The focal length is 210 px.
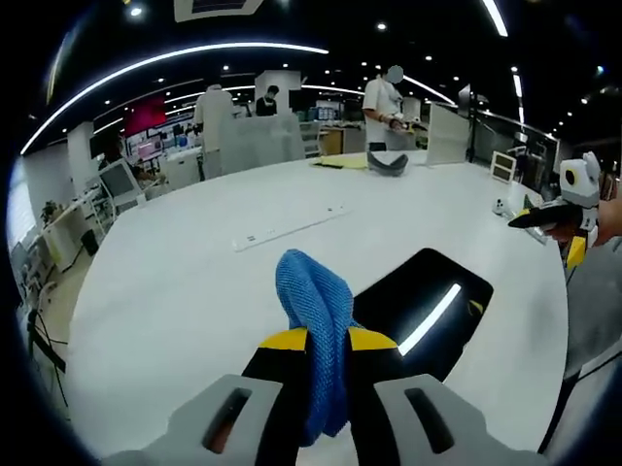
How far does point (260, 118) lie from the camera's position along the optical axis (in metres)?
0.880

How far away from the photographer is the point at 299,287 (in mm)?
124

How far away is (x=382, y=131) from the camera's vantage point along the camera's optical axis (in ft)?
4.679

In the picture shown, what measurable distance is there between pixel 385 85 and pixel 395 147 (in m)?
0.559

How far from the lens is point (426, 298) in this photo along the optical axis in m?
0.250

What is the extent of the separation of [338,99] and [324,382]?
6955mm

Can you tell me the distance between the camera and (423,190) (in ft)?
2.055

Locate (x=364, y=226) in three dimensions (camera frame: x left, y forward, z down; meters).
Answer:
(-0.089, 0.422, -0.023)

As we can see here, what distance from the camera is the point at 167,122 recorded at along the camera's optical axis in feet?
13.835

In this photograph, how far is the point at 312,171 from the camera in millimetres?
797

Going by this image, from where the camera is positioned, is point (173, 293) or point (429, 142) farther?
point (429, 142)

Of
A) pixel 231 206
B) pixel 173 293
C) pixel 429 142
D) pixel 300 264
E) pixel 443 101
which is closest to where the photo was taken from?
pixel 300 264

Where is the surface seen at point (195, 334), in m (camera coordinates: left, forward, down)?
(0.162, 0.206, 0.124)

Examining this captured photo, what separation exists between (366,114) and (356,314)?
1672 mm

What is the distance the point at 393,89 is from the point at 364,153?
82.5 cm

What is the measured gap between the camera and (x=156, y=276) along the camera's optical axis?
28.8 cm

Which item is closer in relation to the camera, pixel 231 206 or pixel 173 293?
pixel 173 293

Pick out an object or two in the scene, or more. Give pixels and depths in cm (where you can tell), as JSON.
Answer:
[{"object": "mirror", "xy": [428, 295]}, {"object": "white table", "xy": [175, 281], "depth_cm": 28.2}, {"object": "yellow sheet", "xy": [340, 163], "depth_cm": 88.5}, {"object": "white power strip", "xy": [292, 226], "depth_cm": 42.4}, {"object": "blue cleaning cloth", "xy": [313, 301], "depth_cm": 11.6}]
